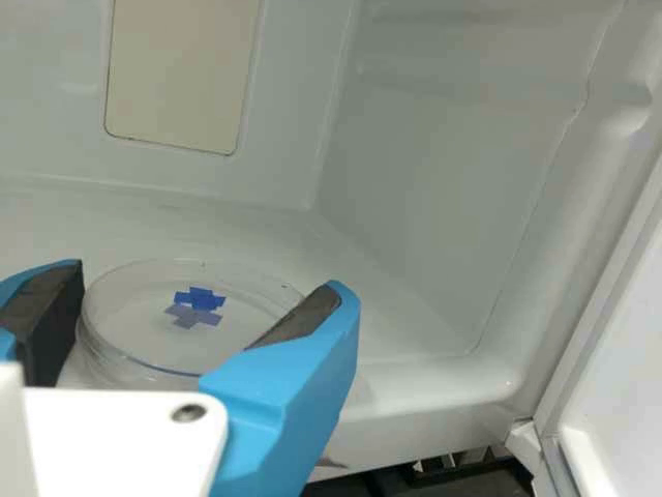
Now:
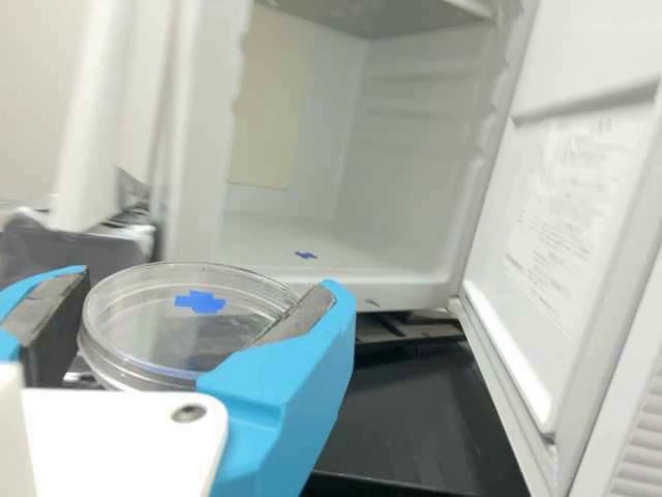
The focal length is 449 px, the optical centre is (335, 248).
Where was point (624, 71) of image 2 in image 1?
out of view
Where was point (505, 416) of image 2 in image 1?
out of view
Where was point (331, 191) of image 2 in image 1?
[312, 163]
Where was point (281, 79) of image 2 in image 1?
out of view
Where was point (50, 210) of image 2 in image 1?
out of view
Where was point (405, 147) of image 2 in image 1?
[445, 88]
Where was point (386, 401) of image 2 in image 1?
out of view
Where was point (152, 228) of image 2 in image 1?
out of view
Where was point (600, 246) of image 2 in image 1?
out of view
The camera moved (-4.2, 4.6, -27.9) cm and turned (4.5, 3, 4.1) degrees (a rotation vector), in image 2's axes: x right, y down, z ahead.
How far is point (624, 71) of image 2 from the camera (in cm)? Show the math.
Match in image 1: out of view, so can't triangulate
Estimated depth ≈ 25.0 cm
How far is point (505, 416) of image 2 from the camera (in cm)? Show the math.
Match in image 1: out of view, so can't triangulate
Estimated depth ≈ 30.3 cm
